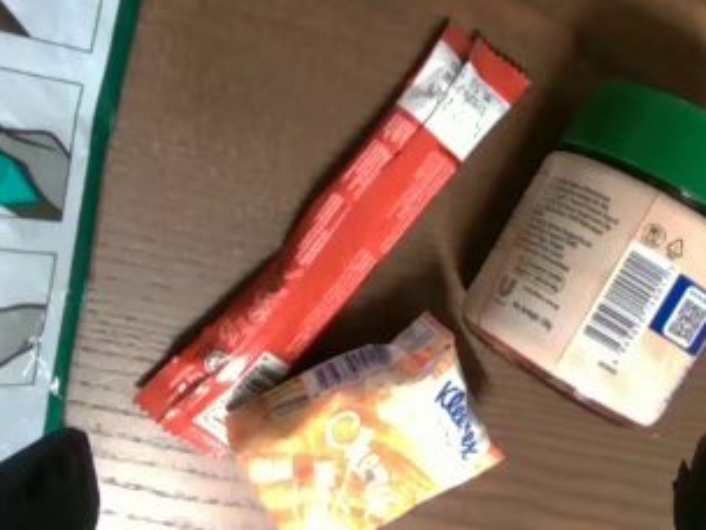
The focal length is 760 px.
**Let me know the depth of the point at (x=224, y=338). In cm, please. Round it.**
23cm

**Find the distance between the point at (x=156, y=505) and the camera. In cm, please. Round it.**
25cm

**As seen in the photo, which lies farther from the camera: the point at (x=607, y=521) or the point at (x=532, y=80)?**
The point at (x=607, y=521)

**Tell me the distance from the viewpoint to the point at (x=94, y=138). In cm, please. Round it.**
21cm

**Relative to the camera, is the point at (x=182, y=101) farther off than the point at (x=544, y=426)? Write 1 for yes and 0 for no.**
0

